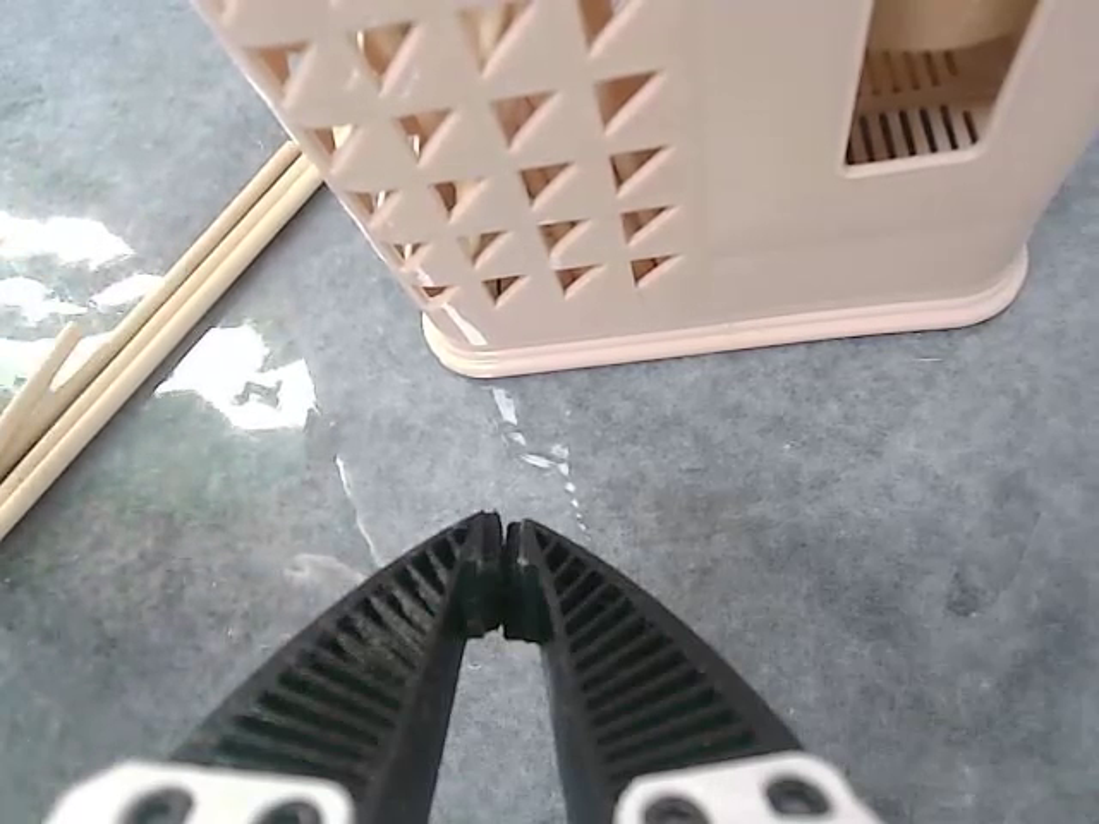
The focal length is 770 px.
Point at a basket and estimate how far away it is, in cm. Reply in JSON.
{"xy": [740, 224], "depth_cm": 14.6}
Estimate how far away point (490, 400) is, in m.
0.20
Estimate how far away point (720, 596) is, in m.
0.17
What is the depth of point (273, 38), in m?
0.11
